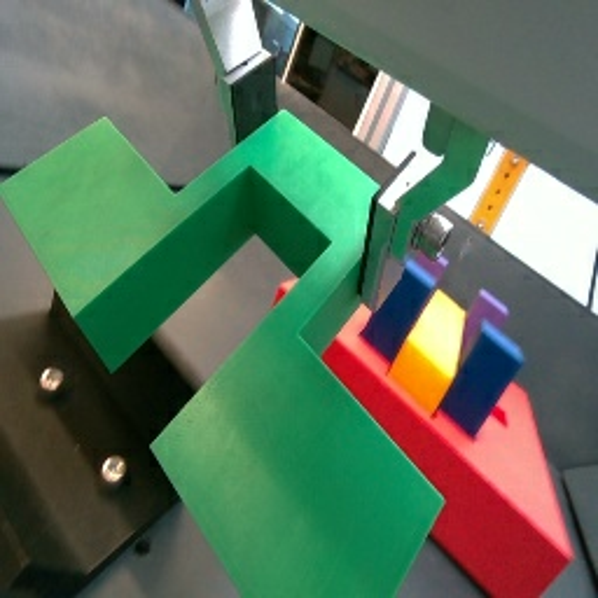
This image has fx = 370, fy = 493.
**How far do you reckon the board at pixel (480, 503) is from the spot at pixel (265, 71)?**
23.6 centimetres

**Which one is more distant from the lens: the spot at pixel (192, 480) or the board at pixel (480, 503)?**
the board at pixel (480, 503)

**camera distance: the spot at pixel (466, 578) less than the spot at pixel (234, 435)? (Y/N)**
N

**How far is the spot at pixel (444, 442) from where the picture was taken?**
24.5 centimetres

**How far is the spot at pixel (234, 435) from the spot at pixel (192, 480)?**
1.3 centimetres

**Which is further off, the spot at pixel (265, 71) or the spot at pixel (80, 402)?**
the spot at pixel (80, 402)

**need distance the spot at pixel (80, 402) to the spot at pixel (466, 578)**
26.0 centimetres

